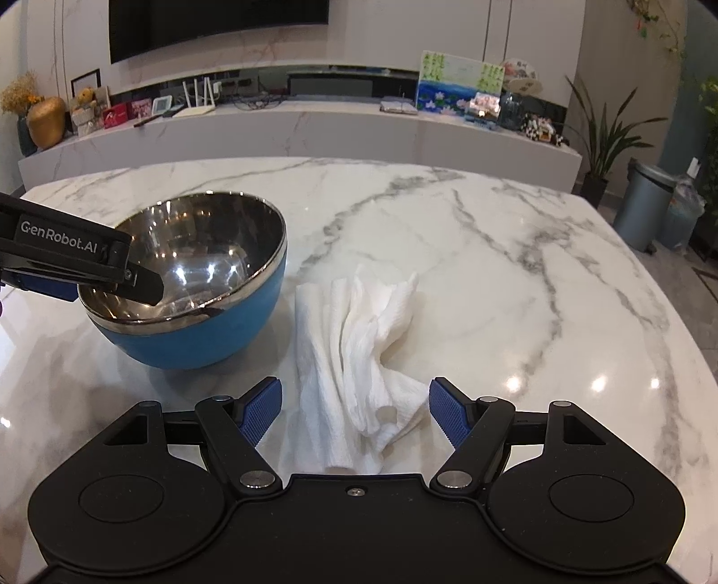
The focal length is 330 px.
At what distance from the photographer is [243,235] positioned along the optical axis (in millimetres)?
209

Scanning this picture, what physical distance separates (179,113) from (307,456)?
167.8 centimetres

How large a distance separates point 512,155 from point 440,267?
1.271 m

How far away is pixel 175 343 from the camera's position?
13.8cm

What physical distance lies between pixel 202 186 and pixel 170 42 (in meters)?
1.465

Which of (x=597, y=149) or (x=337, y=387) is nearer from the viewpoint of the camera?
(x=337, y=387)

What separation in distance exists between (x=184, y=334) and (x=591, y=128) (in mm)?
1777

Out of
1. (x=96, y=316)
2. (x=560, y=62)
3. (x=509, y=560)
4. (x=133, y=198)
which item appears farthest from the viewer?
(x=560, y=62)

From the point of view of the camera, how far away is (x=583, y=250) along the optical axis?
33.1 cm

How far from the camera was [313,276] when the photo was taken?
0.264 m

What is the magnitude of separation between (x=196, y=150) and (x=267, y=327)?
1.461 metres

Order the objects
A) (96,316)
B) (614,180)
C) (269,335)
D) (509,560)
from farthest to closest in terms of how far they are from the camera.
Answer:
1. (614,180)
2. (269,335)
3. (96,316)
4. (509,560)

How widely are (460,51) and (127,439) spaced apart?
1676 mm

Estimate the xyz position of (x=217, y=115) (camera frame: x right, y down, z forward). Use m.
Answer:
(-0.603, -0.806, 1.201)

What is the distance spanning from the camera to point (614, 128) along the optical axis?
3.463 ft

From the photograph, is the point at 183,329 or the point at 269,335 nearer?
the point at 183,329

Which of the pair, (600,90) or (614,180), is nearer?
(600,90)

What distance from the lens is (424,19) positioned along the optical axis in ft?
3.488

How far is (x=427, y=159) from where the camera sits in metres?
1.299

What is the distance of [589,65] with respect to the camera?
3.411 feet

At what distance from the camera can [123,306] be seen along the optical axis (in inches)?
6.57

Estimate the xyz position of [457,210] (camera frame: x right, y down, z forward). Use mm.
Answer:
(116, -107, 368)

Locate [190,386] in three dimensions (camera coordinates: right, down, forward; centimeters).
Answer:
(-10.1, 5.1, 18.2)
